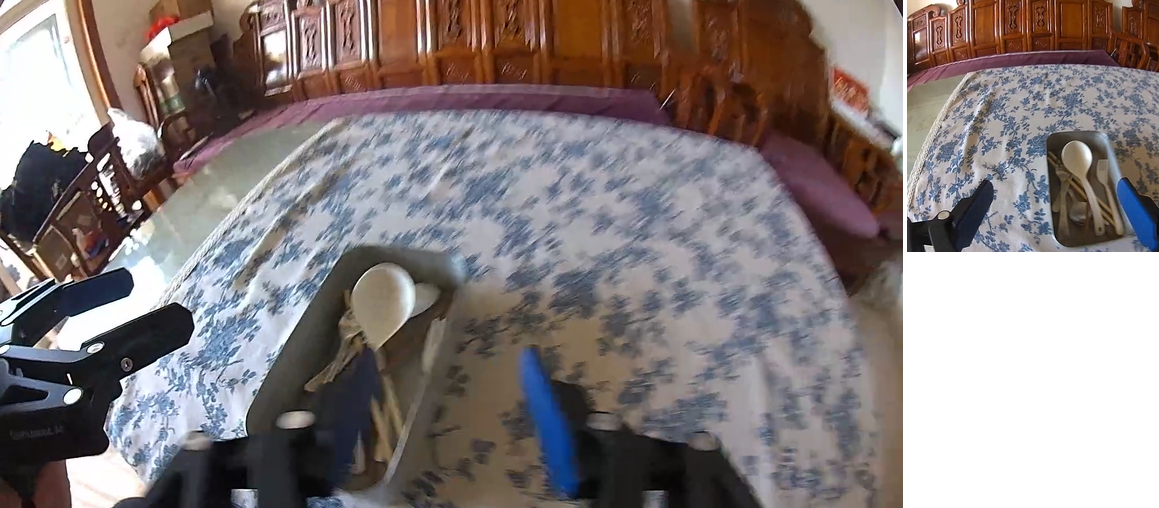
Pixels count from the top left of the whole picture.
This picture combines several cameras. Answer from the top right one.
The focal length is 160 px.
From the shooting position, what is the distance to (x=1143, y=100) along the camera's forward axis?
1.561 ft

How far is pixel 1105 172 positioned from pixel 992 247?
25.0 centimetres

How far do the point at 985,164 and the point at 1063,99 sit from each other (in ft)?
0.979

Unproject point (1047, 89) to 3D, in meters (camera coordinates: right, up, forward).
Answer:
(0.048, 0.123, 0.538)

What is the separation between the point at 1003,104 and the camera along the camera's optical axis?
1.617 ft

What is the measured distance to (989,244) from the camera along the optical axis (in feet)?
0.699

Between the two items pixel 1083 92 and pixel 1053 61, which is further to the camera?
pixel 1053 61

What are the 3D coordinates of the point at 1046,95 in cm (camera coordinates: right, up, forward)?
(4.0, 9.9, 51.7)

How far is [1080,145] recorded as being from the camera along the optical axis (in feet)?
0.952

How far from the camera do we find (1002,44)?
1226 millimetres

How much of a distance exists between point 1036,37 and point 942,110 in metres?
1.002

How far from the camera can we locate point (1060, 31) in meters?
1.150

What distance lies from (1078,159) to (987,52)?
1282mm

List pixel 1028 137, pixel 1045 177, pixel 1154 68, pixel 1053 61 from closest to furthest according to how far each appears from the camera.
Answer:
1. pixel 1045 177
2. pixel 1028 137
3. pixel 1154 68
4. pixel 1053 61

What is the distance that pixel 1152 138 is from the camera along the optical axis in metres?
0.345

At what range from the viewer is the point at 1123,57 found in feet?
3.086

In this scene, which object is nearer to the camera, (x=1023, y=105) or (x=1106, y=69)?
(x=1023, y=105)
